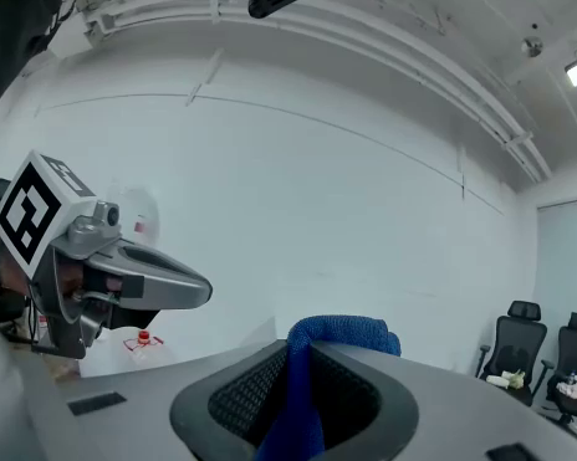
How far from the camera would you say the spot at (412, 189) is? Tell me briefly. Looks like 4.1 ft.
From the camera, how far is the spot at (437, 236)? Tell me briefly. 4.0 ft from the camera.
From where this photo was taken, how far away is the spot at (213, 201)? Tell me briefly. Somewhere near 3.7 ft.
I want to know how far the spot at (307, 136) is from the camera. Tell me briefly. Maybe 4.0 ft.
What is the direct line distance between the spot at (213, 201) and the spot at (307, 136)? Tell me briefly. Roughly 2.5 ft in a straight line.
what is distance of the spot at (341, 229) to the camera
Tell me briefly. Depth: 3.8 ft.
